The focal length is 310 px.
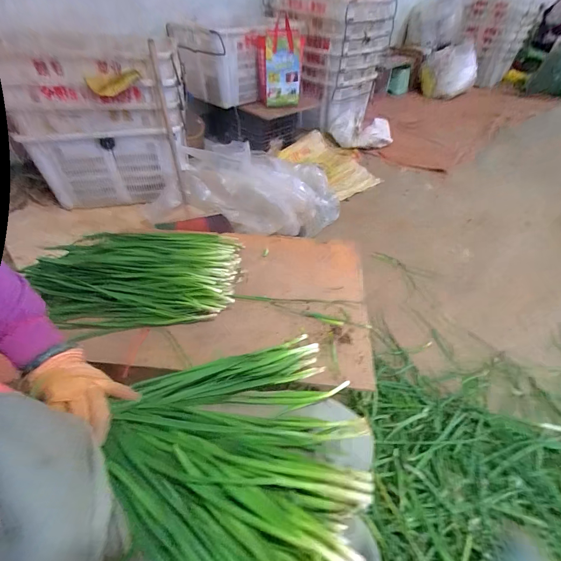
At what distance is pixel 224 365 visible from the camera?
0.454 metres

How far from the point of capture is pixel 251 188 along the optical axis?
3.881ft

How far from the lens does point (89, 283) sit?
0.605 metres

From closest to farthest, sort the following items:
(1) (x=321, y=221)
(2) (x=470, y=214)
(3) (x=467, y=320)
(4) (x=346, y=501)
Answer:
(4) (x=346, y=501) < (3) (x=467, y=320) < (1) (x=321, y=221) < (2) (x=470, y=214)

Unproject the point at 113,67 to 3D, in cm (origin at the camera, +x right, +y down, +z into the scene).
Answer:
(-56.4, -72.0, 104.5)

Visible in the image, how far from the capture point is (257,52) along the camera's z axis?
138.7 centimetres

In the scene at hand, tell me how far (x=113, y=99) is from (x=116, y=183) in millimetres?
348

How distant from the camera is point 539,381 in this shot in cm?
87.5

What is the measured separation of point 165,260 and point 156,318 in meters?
0.120

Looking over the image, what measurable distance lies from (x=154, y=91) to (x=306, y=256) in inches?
35.20

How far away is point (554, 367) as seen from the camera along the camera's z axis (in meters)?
0.904

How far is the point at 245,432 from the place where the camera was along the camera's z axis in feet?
1.091

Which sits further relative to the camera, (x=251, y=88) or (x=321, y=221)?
(x=251, y=88)

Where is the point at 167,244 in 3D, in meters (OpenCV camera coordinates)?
(-0.250, -0.081, 0.687)

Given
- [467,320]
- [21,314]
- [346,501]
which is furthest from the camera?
[467,320]

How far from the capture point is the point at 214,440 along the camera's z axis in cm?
32.5

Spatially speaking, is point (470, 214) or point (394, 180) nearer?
point (470, 214)

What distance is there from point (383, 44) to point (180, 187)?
5.305 ft

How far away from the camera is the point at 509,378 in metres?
0.881

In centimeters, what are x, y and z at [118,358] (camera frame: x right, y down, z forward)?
(-28.0, 13.6, 53.6)

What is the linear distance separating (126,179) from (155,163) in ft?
0.522

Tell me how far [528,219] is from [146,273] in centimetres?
169.8

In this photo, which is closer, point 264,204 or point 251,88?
point 264,204
